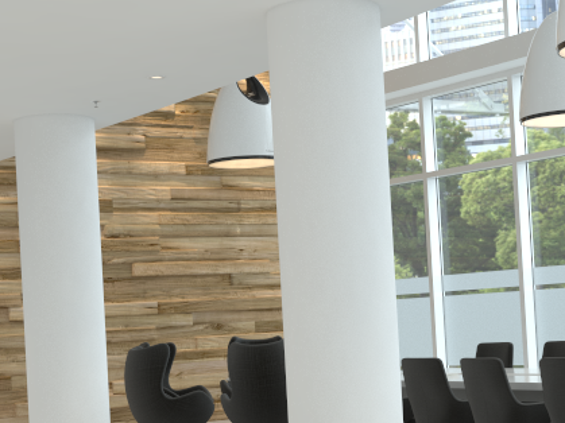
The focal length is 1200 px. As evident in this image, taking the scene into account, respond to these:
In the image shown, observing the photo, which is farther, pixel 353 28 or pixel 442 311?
pixel 442 311

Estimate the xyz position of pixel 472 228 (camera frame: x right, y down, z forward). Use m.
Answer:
(2.50, 0.22, 15.68)

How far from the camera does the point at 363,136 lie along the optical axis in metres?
6.67

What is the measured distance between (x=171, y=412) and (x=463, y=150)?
19.1ft

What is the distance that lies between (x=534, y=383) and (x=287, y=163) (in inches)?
134

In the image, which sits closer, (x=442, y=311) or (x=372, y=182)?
(x=372, y=182)

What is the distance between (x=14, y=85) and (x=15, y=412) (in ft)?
23.0

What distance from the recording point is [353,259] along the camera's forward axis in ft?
21.6

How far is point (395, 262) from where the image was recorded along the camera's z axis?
55.1ft

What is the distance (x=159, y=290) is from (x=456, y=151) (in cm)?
435

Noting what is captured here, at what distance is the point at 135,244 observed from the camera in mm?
15736

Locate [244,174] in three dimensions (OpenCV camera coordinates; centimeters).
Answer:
(-52, -51, 1673)

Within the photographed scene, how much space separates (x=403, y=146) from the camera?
54.8 ft

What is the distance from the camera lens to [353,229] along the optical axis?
6585 mm

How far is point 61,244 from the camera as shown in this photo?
9.73 meters

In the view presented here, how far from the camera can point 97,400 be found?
32.0 feet

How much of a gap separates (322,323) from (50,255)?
3.81 metres

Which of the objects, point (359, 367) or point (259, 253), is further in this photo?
point (259, 253)

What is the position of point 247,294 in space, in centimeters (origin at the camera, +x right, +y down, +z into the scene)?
(-48, 116, 1659)

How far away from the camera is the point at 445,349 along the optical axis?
16022 mm

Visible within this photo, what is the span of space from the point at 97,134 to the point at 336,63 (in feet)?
30.8
